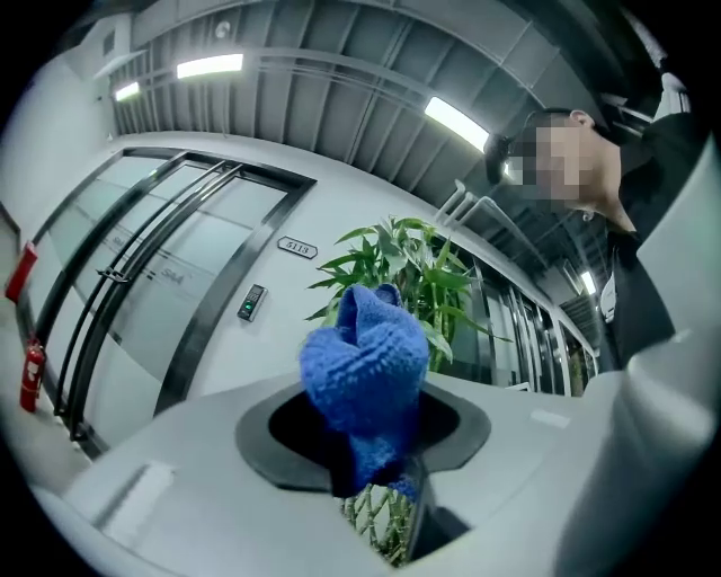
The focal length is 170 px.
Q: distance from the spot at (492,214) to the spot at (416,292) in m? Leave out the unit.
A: 1.98
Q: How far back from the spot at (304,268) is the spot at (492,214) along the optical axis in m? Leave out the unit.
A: 0.61
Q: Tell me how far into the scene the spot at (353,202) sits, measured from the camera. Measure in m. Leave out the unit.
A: 1.47
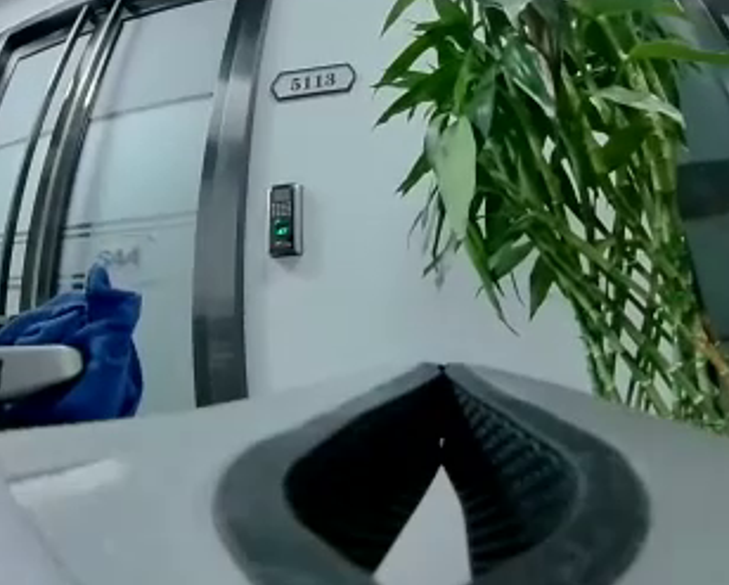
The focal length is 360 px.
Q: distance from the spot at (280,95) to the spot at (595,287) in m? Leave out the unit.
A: 0.99
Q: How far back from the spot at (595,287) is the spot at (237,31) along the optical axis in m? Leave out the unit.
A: 0.61
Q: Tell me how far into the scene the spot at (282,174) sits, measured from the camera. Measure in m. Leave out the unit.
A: 0.95
